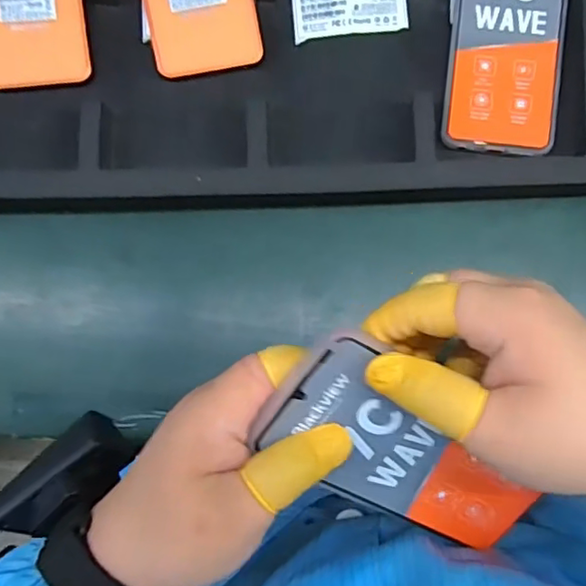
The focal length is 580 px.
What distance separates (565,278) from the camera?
404 millimetres

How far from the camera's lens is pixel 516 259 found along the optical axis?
0.409 metres

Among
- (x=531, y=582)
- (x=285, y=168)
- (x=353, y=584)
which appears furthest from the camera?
(x=285, y=168)

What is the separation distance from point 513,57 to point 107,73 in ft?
0.959

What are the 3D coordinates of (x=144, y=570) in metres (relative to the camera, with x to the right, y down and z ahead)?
(-0.063, 0.121, 0.259)

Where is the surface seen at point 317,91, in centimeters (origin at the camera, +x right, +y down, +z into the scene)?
(2.0, -14.6, 43.4)

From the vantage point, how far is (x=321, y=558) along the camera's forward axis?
0.304 m

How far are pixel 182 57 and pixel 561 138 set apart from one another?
0.277 meters

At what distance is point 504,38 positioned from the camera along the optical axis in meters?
0.408

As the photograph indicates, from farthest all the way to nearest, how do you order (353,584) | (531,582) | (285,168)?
(285,168)
(353,584)
(531,582)

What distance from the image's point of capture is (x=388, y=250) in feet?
1.407

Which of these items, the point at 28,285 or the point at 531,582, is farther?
the point at 28,285

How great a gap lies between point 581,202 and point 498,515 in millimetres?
235

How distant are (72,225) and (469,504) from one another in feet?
1.109

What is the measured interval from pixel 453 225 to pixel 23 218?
1.029 ft

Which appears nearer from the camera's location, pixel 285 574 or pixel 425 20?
pixel 285 574

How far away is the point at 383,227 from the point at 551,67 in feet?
0.531

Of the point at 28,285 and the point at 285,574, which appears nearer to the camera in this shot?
the point at 285,574

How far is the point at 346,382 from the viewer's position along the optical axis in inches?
10.38

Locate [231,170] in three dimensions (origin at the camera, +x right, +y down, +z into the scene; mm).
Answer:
(-40, -83, 413)

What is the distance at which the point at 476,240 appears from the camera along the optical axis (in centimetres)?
41.6

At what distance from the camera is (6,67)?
17.87 inches

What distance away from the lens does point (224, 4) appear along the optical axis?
43.7 cm
